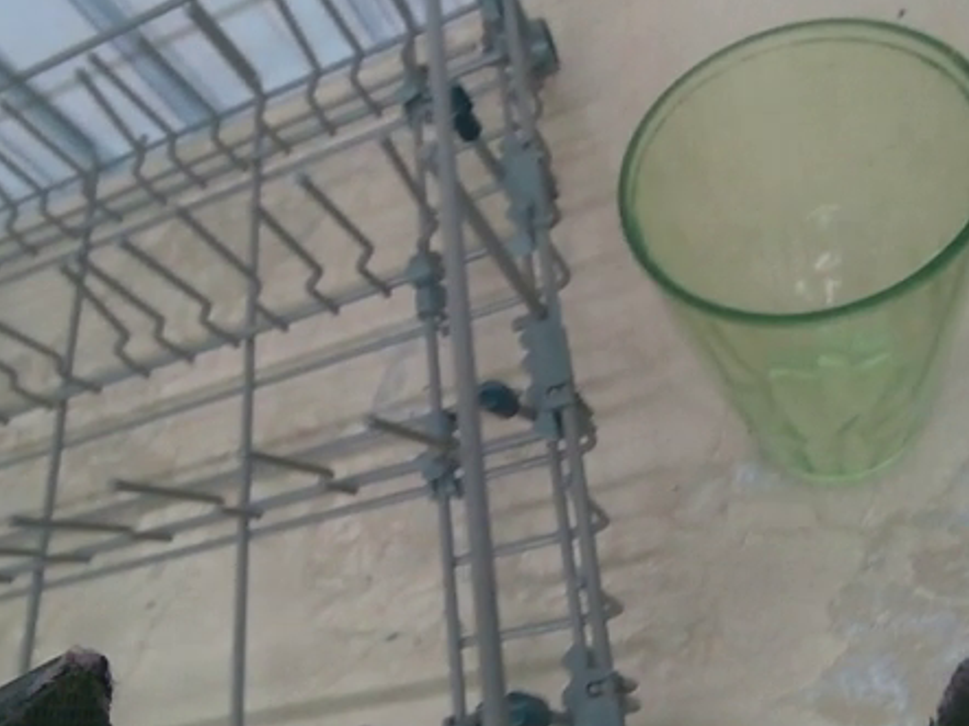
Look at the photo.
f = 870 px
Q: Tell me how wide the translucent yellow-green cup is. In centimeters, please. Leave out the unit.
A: 8.1
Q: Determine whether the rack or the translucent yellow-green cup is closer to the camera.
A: translucent yellow-green cup
